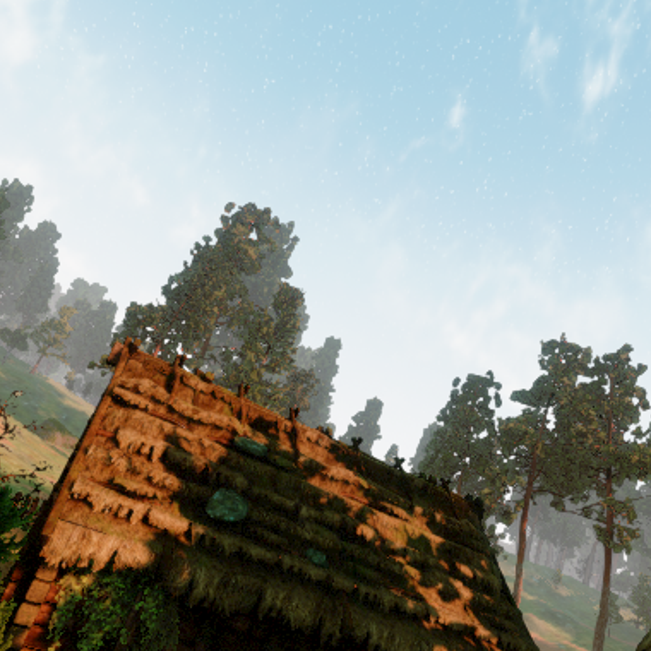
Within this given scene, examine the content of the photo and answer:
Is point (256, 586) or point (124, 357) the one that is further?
point (124, 357)

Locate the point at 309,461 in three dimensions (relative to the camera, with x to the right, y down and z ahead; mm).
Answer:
(-457, 3783, 14837)

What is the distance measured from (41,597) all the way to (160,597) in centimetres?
201

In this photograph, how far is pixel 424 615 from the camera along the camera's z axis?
1233 centimetres

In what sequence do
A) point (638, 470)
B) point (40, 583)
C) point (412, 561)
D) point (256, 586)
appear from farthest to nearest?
point (638, 470) → point (412, 561) → point (256, 586) → point (40, 583)

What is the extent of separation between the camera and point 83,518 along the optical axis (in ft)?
31.5

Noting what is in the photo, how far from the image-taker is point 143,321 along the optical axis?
61.5 metres

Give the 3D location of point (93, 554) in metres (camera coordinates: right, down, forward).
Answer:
(-4.07, 4.03, 9.33)

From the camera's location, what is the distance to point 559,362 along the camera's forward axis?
6598 centimetres

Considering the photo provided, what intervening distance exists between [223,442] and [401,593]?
564 cm

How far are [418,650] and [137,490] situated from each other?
702 centimetres

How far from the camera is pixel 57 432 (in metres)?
67.3

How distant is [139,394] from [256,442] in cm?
313

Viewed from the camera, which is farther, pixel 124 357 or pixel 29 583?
pixel 124 357

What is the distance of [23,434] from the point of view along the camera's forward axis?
58.1 m

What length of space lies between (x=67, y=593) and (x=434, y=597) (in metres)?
8.56

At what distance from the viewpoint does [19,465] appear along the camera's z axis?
42668 mm

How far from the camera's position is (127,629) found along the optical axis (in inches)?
375

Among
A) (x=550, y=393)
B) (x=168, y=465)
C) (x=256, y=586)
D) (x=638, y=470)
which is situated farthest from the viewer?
(x=550, y=393)

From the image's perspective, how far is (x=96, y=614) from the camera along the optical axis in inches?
369

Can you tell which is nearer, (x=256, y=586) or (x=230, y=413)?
(x=256, y=586)

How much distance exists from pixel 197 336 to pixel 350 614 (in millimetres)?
58430

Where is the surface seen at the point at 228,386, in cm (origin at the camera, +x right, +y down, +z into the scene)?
(-1173, 754, 6581)
